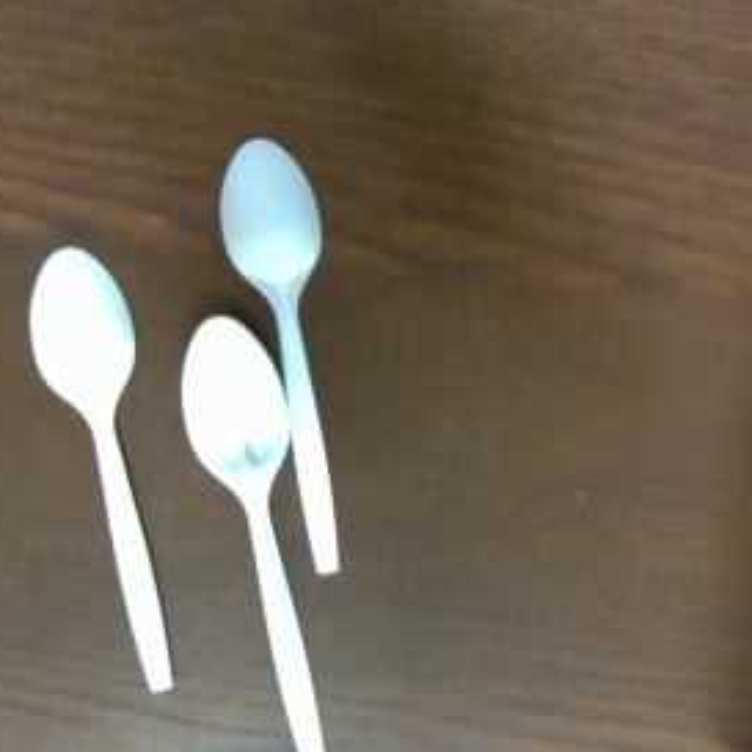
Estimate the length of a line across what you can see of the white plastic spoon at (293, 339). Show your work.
Actual span ≈ 16.5 cm
Endpoints: (254, 140), (338, 562)
Span in the image = √((338 − 254)² + (562 − 140)²) = 430 px
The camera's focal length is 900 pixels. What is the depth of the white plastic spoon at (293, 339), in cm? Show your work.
Depth = focal length × actual span ÷ span in the image = 900 × 16.5 ÷ 430 = 34.5 cm
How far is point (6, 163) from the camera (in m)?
0.340
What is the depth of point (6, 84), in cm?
34.3
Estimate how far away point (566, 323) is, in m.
0.350
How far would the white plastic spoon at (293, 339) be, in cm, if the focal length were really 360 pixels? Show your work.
Depth = focal length × actual span ÷ span in the image = 360 × 16.5 ÷ 430 = 13.8 cm
